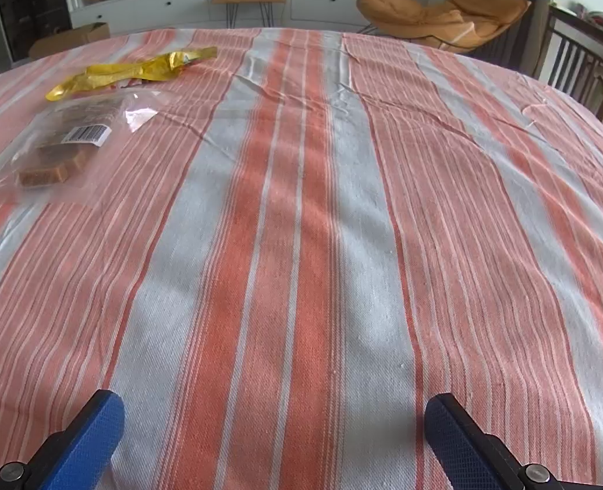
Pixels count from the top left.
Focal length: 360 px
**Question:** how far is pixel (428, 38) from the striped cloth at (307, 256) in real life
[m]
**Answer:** Looks like 1.678 m.

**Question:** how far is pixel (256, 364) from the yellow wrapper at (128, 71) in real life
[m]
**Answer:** Looks like 0.297 m.

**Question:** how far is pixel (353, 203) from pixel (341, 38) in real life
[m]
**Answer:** Looks like 0.347 m.

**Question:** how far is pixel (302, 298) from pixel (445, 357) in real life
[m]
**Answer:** Looks like 0.060 m.

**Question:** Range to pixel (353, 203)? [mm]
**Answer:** 178 mm.

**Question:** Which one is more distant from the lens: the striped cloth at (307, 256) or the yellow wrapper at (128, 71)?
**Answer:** The yellow wrapper lies farther out.

